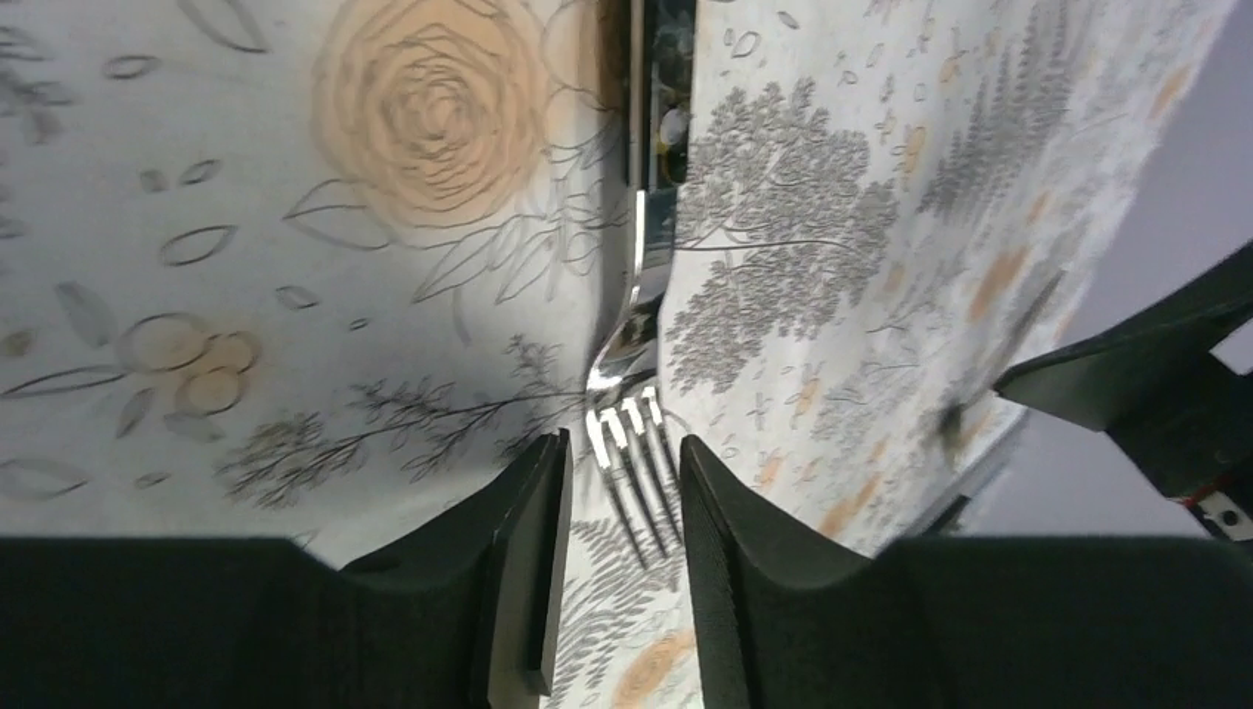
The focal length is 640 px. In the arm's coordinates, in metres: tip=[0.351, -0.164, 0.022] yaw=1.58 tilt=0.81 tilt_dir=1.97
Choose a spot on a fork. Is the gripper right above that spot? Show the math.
Fork: pixel (637, 466)
Spot straight below the gripper: (586, 418)
Gap right in the image ≈ 0.019 m
Gap up in the image ≈ -0.029 m
Image right, in the arm's axes = (cos(yaw), sin(yaw)) = (cos(1.58), sin(1.58)) = (-0.009, 1.000)
Image up, in the arm's axes = (-sin(yaw), cos(yaw)) = (-1.000, -0.009)
Move = gap right × image right + gap up × image up = 0.019 × (-0.009, 1.000) + (-0.029) × (-1.000, -0.009) = (0.029, 0.019) m
Goal = tip + move = (0.351, -0.164) + (0.029, 0.019) = (0.380, -0.145) m
Distance to move = √(0.029² + 0.019²) = 0.035 m
Lined up (within 0.02 m)? 0.035 ≥ 0.02, so no
